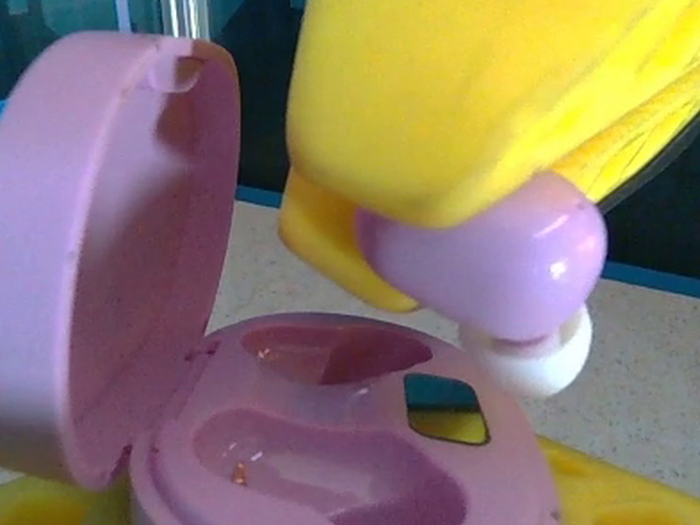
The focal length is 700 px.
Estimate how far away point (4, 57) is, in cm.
63.1
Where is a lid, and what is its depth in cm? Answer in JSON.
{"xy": [50, 301], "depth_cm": 4.9}
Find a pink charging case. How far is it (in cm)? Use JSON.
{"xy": [300, 520], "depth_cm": 5.7}
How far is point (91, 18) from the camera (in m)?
0.709
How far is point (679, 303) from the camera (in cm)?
59.4
